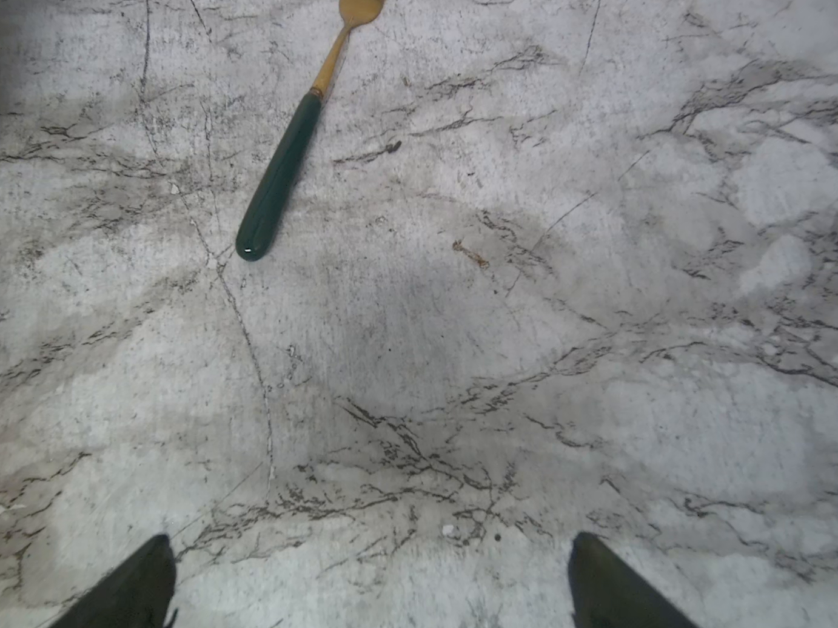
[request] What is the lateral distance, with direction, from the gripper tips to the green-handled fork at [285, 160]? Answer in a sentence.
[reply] The side offset from the fingertips to the green-handled fork at [285, 160] works out to 4.3 cm left.
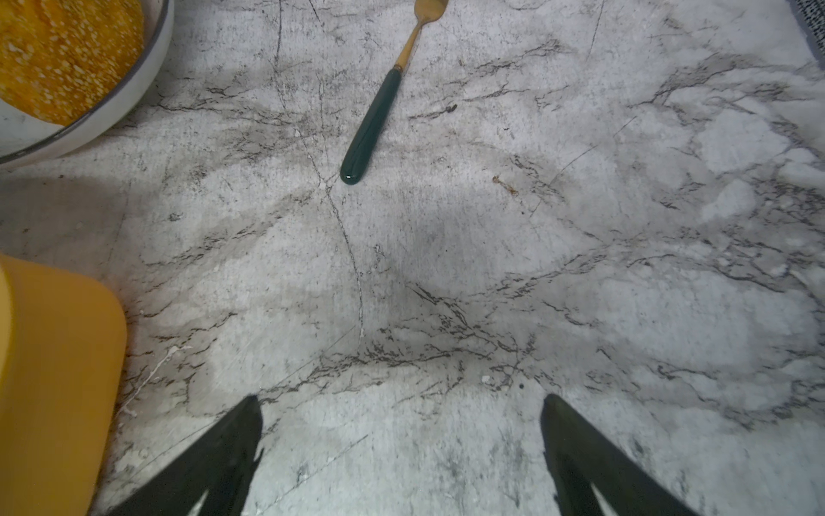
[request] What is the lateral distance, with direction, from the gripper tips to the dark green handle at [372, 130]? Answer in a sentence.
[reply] The side offset from the fingertips to the dark green handle at [372, 130] works out to 2.1 cm left.
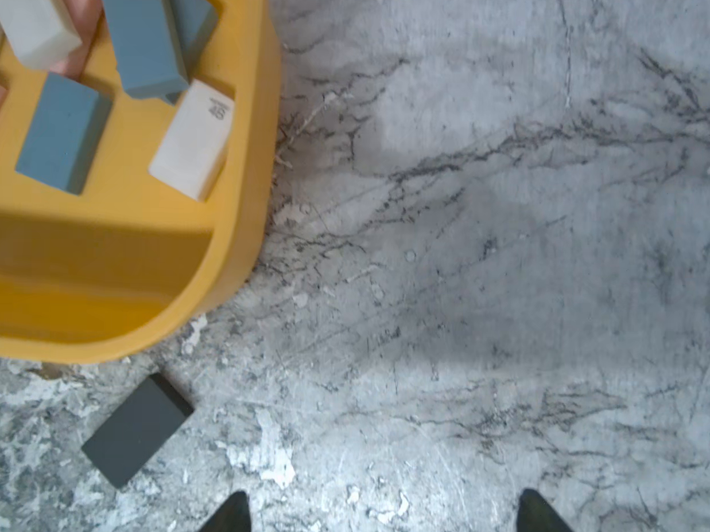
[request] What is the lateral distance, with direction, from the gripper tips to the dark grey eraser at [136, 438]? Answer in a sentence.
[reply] The side offset from the fingertips to the dark grey eraser at [136, 438] works out to 11.4 cm left.
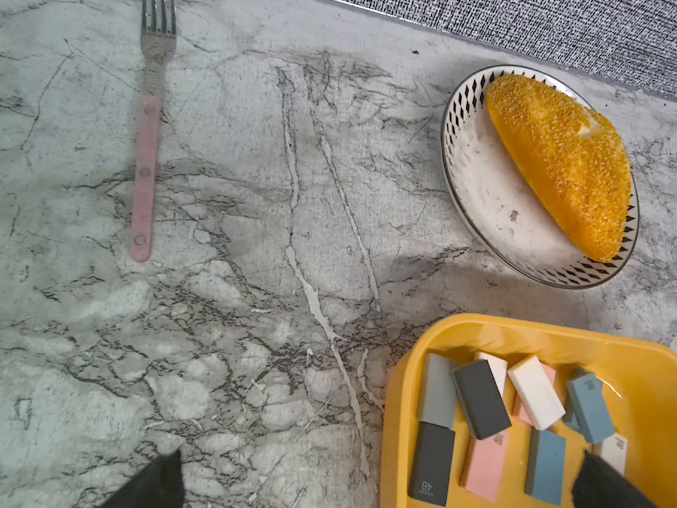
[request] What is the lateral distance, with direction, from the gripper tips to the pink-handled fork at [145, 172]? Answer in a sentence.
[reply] The side offset from the fingertips to the pink-handled fork at [145, 172] works out to 15.1 cm left.
